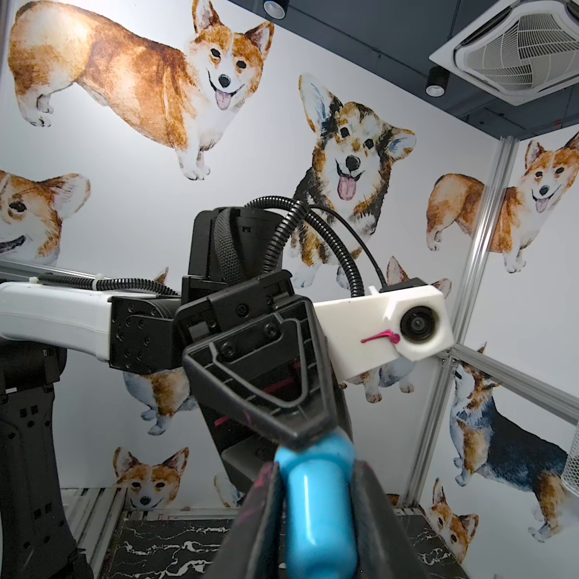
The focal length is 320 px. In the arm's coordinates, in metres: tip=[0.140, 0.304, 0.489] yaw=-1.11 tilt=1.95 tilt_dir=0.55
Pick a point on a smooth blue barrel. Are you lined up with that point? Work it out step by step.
Smooth blue barrel: at (314, 501)
Where the gripper would land if lowered vertically: (320, 478)
Gap right in the image: about -0.002 m
Gap up in the image: about -0.016 m
Image right, in the arm's axes = (cos(yaw), sin(yaw)) = (cos(-1.11), sin(-1.11)) = (0.445, -0.896)
Image up, in the arm's axes = (-sin(yaw), cos(yaw)) = (0.896, 0.445)
Move = gap right * image right + gap up * image up = -0.002 * (0.445, -0.896) + (-0.016) * (0.896, 0.445) = (-0.015, -0.005) m
New position = tip + move = (0.140, 0.304) + (-0.015, -0.005) = (0.125, 0.299) m
Distance to move = sqrt((-0.015)^2 + (-0.005)^2) = 0.016 m
Lined up (within 0.02 m)? 0.016 < 0.02, so yes
